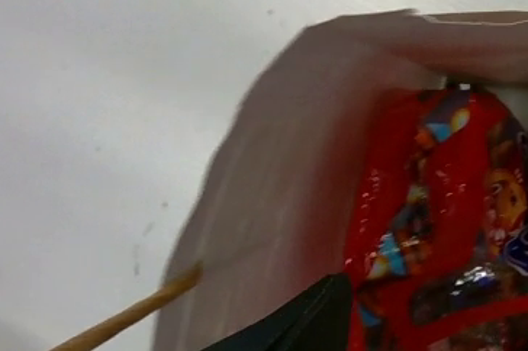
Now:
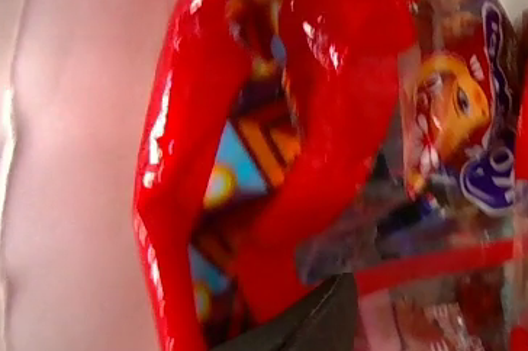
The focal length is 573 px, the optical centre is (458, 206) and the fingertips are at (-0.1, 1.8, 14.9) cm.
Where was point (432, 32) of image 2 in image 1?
[491, 156]
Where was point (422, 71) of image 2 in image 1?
[489, 182]
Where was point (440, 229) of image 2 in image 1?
[488, 287]
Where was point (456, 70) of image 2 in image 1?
[508, 179]
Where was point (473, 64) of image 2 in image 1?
[517, 174]
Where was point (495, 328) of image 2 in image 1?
out of view
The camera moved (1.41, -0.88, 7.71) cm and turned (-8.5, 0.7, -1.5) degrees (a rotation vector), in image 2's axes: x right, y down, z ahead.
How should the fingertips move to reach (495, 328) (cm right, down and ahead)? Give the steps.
Same point in image 1: out of view, so can't triangulate
Depth by eye ≈ 19.7 cm
Right of the camera = (x − centre x) × depth ÷ focal length = (495 − 458) × 19.7 ÷ 573 = 1.3 cm
Down from the camera = (y − centre y) × depth ÷ focal length = (328 − 206) × 19.7 ÷ 573 = 4.2 cm
Offset = (right, down, depth) − fingertips = (1.3, 4.2, 19.7) − (-0.1, 1.8, 14.9) = (1.4, 2.4, 4.8) cm
Between the fingers? no
